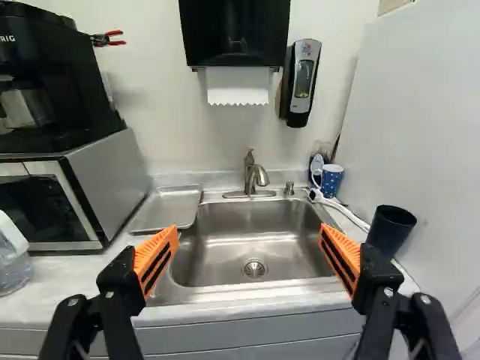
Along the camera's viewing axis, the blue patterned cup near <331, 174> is 76.5 centimeters out.
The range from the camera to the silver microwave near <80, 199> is 46.9 centimeters.
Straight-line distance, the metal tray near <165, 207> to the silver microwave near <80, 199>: 32.5 centimeters.
